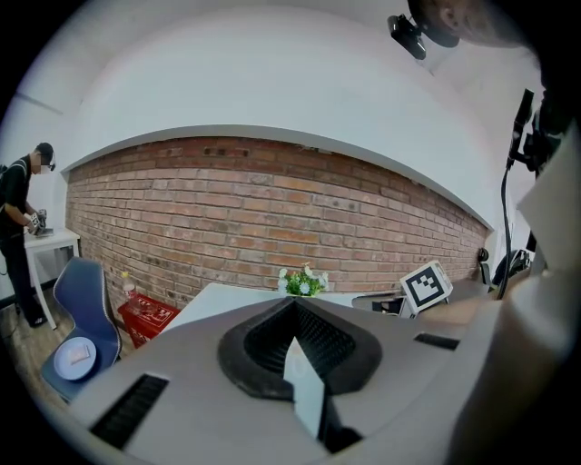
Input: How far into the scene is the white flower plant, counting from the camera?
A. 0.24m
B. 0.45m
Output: B
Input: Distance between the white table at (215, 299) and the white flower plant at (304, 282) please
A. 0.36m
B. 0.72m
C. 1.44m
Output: A
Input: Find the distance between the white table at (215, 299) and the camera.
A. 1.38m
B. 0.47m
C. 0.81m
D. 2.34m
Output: B
